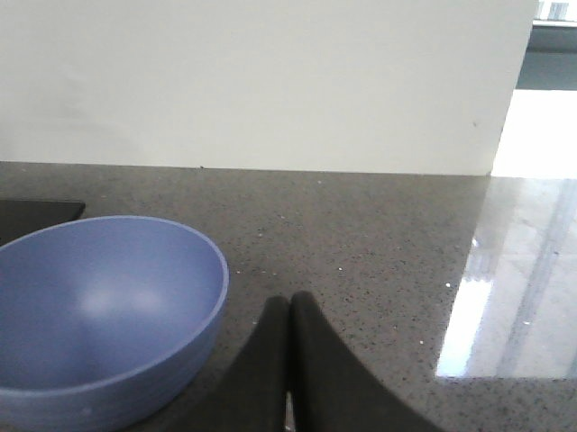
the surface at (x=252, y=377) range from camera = 76 millimeters
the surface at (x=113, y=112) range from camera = 519 millimeters
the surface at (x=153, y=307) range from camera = 315 millimeters
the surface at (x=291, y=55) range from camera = 492 millimeters
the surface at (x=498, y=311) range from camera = 352 millimeters
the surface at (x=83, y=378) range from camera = 272 millimeters
